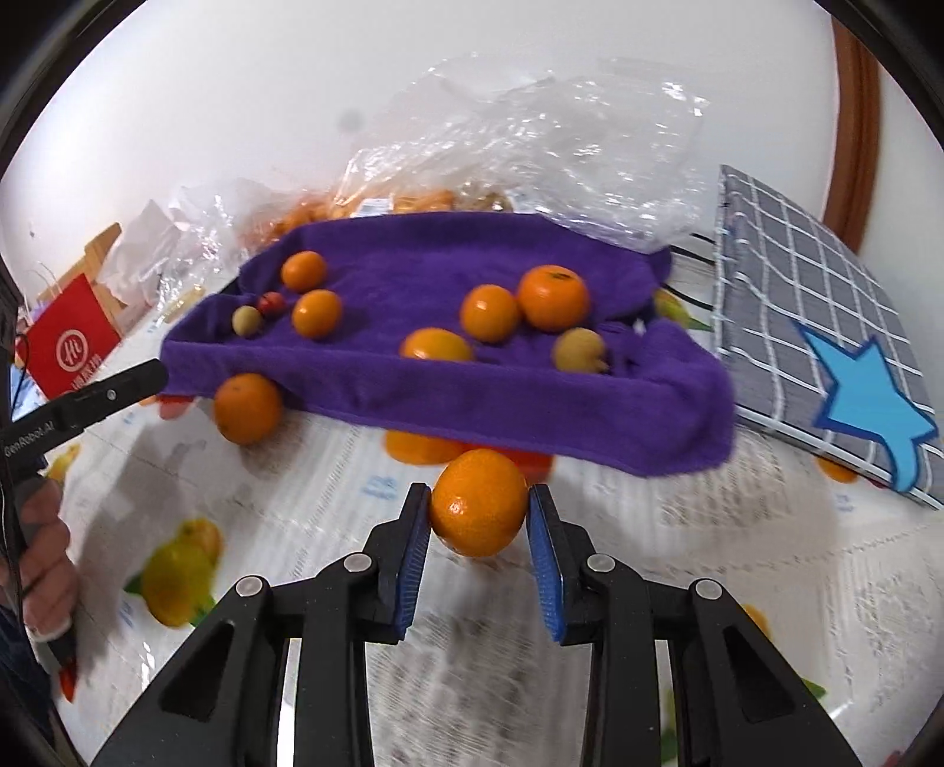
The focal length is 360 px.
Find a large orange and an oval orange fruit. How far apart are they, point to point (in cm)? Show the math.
Large orange: pixel (479, 494), depth ≈ 10.6 cm
Oval orange fruit: pixel (247, 403), depth ≈ 16.3 cm
Difference across the image ≈ 12.4 cm
Depth difference = 16.3 − 10.6 = 5.7 cm
Total distance = √(difference across the image² + depth difference²) = √(12.4² + 5.7²) = 13.6 cm
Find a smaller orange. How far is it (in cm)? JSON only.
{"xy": [316, 315], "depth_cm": 21.2}
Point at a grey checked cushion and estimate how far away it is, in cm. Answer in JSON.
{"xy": [772, 283], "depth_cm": 20.6}
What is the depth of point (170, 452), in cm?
17.1
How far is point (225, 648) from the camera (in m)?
0.048
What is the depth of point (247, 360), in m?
0.175
